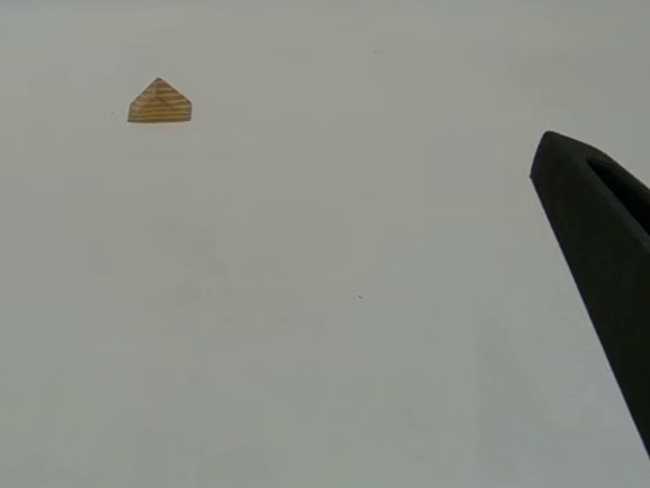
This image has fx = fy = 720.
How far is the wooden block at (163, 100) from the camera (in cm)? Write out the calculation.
Physical size ≈ 4.3 cm
Edge pixels: (133, 100), (189, 100)
Size in pixels = 189 - 133 = 56 px
Distance from the camera = focal length * physical size / size in pixels = 720 * 4.3 / 56 = 55.3 cm
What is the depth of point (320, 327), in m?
0.396
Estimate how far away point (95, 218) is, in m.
0.466
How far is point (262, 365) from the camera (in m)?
0.378
